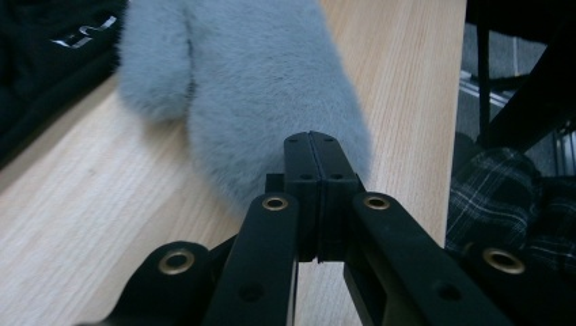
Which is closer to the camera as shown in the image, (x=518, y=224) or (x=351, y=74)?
(x=351, y=74)

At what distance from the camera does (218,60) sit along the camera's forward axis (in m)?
0.122

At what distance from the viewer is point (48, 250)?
0.363 feet

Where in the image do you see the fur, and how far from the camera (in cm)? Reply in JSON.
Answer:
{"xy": [260, 88], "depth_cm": 11.9}

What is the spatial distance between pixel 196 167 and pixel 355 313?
0.303 ft

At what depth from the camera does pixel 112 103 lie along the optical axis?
0.141 metres

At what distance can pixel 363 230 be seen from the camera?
0.222 ft

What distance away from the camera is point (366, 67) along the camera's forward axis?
0.182m

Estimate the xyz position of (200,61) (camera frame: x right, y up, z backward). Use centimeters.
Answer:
(-3.6, 4.2, -12.1)

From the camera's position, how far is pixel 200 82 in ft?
0.386

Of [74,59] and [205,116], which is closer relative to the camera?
[205,116]

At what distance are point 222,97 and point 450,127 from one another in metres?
0.133

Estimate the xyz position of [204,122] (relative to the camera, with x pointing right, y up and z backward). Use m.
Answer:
(-0.031, 0.015, -0.111)

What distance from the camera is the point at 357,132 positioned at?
140 millimetres

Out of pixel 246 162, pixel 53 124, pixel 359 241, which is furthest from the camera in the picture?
pixel 53 124

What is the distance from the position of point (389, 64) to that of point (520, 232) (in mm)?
163

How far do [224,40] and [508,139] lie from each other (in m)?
0.426

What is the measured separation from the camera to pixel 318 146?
10.3 centimetres
